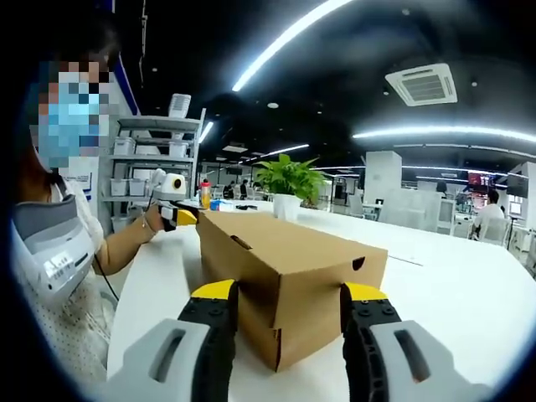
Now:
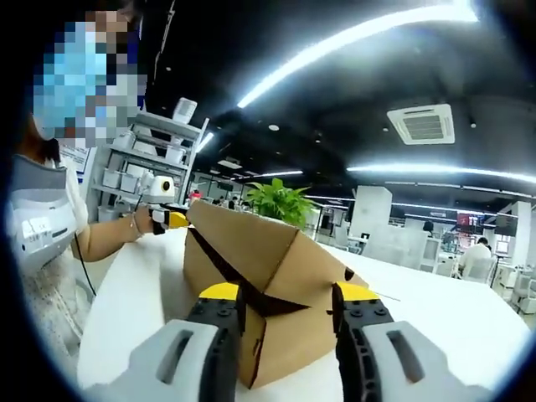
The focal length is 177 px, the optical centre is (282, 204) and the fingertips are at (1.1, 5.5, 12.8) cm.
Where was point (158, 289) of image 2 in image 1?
[183, 278]
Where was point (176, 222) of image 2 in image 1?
[184, 220]
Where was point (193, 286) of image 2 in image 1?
[214, 271]
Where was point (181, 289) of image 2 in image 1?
[202, 276]
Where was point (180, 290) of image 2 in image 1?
[202, 277]
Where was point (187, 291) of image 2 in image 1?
[208, 278]
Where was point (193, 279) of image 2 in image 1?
[213, 264]
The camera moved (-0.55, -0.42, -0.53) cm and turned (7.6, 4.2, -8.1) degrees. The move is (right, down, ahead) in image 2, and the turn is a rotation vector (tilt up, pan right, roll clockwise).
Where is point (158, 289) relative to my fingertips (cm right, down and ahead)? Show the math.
Same point in image 1: (183, 278)
Lens distortion: too large to triangulate
Estimated depth ≈ 20.2 cm
Right of the camera ≈ -19.5 cm
Down from the camera ≈ 13.4 cm
From the fingertips = (right, down, depth) - fingertips = (-19.5, 13.4, 20.2) - (1.1, 5.5, 12.8) = (-20.6, 7.9, 7.4) cm
Between the fingers? no
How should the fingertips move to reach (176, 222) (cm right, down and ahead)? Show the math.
Same point in image 1: (184, 220)
Lens distortion: too large to triangulate
Estimated depth ≈ 28.0 cm
Right of the camera ≈ -19.5 cm
Down from the camera ≈ 3.3 cm
From the fingertips = (right, down, depth) - fingertips = (-19.5, 3.3, 28.0) - (1.1, 5.5, 12.8) = (-20.6, -2.2, 15.2) cm
Between the fingers? no
